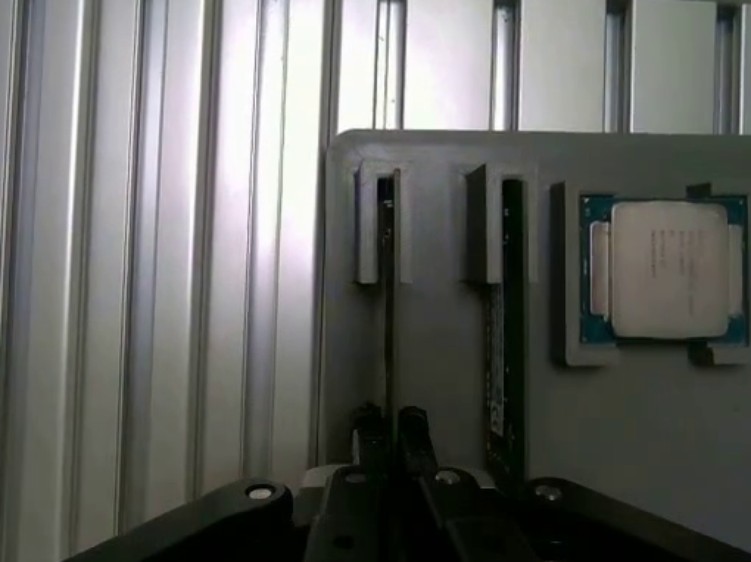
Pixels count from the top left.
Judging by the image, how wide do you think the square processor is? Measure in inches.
Roughly 2.0 in.

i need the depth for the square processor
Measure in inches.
Roughly 6.9 in.

